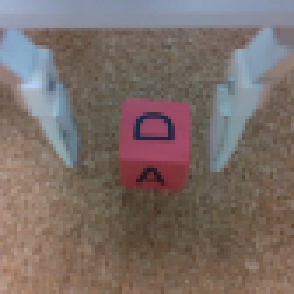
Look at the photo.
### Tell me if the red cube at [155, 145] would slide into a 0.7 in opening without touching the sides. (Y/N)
N

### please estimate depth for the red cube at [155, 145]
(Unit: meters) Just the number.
0.18

